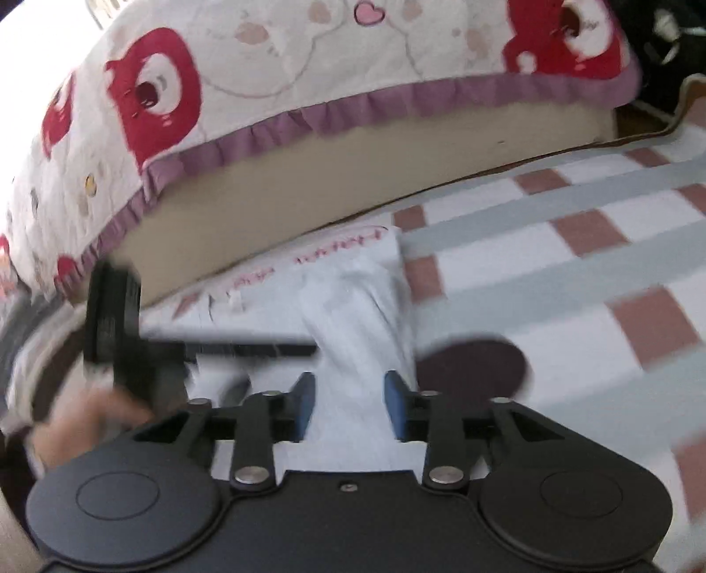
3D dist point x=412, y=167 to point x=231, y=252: 33 centimeters
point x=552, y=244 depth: 27 centimeters
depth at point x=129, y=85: 33 centimeters
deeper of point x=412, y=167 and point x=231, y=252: point x=231, y=252
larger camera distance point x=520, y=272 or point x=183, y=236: point x=183, y=236
